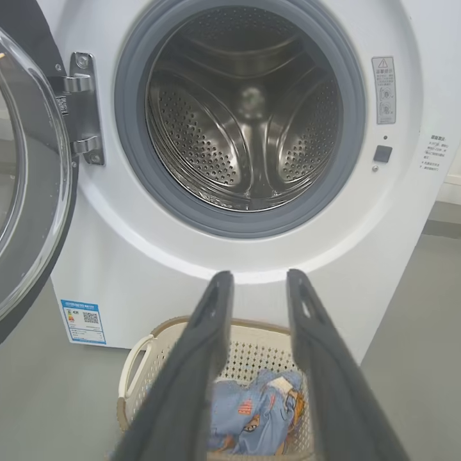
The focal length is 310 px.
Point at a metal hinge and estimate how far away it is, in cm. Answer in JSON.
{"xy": [76, 95], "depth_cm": 36.1}
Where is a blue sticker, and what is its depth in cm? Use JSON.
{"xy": [81, 314], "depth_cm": 53.2}
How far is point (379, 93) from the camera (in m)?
0.387
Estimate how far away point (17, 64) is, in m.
0.213
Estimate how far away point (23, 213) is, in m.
0.284
